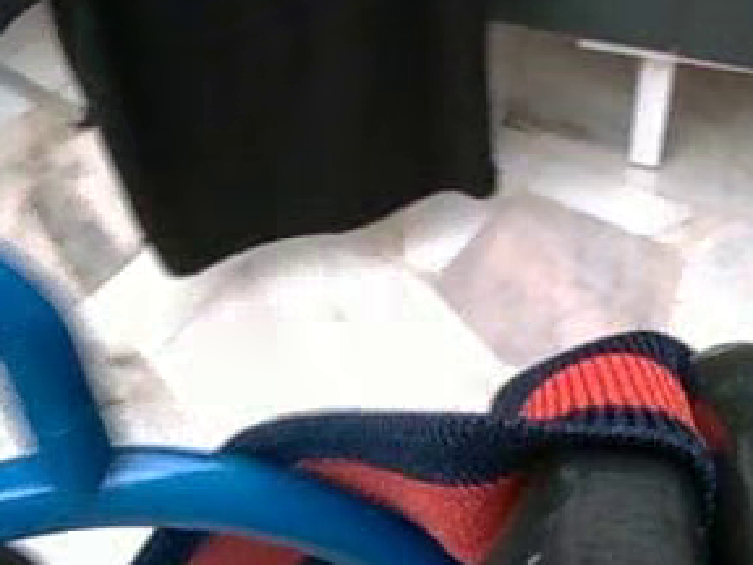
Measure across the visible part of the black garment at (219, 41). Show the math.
Actual size ≈ 36.8 cm
Edges: (66, 47), (484, 32)
Apparent size = √((484 − 66)² + (47 − 32)²) = 418 px
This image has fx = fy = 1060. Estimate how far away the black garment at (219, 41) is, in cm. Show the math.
Distance = focal length × actual size ÷ apparent size = 1060 × 36.8 ÷ 418 = 93.3 cm
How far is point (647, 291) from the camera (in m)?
1.18
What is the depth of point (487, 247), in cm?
121.7
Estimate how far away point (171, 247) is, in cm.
103.3
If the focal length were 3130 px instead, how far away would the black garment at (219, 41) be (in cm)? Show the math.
Distance = focal length × actual size ÷ apparent size = 3130 × 36.8 ÷ 418 = 275.6 cm
